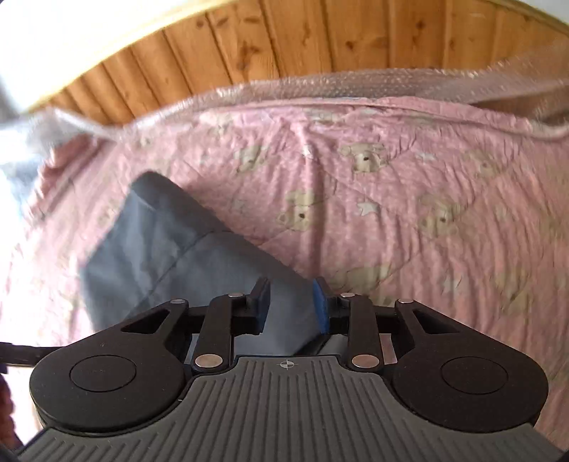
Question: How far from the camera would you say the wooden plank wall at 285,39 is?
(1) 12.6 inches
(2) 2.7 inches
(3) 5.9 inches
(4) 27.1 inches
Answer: 1

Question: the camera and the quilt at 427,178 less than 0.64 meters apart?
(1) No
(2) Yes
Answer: 2

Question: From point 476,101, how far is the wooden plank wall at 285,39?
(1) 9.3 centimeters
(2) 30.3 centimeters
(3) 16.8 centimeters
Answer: 2

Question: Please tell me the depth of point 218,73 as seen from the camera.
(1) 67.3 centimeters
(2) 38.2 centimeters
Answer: 2

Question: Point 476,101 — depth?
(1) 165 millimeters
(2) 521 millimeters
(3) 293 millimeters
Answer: 3

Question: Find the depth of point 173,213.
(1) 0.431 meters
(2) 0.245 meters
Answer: 2

